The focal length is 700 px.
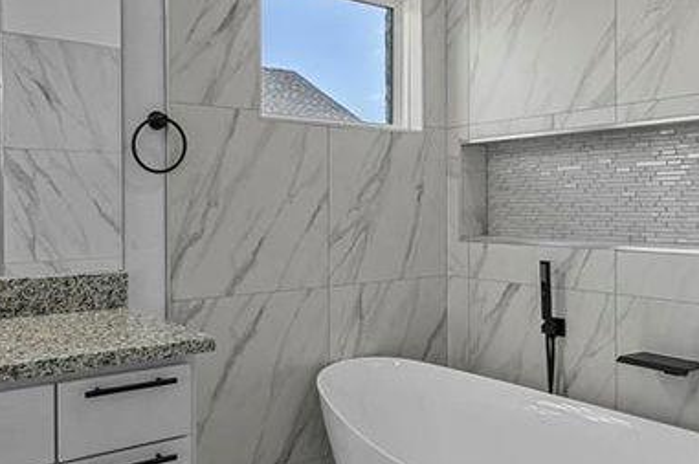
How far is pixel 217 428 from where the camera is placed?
234cm

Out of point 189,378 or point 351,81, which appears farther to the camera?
point 351,81

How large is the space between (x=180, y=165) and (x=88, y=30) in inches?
19.3

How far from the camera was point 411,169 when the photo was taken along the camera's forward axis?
284 cm

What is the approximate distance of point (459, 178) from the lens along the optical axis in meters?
2.91

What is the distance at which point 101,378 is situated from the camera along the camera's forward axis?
150 cm

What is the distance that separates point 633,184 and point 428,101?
854mm

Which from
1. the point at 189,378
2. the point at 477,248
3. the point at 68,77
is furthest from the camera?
the point at 477,248

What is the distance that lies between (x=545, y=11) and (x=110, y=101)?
157 cm

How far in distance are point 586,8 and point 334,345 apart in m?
1.49

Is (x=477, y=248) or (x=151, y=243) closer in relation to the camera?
(x=151, y=243)

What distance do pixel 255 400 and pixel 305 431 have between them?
258 millimetres

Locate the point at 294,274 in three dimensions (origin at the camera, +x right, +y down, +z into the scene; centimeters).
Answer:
(-20, 15, 249)

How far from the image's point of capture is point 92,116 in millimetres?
2031

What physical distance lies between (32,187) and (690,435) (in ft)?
6.37

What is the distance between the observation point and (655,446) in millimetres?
2013

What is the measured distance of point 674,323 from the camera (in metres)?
2.24

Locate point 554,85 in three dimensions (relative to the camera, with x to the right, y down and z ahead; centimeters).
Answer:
(73, -53, 256)

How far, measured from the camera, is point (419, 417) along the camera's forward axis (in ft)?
8.20

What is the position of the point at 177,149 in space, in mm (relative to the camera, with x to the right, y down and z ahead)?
(-556, -265, 2201)

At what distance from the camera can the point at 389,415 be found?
2.48 metres

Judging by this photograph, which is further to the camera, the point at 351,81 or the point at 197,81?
the point at 351,81

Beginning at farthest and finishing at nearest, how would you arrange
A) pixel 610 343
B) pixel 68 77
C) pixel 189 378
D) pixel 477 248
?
pixel 477 248 → pixel 610 343 → pixel 68 77 → pixel 189 378
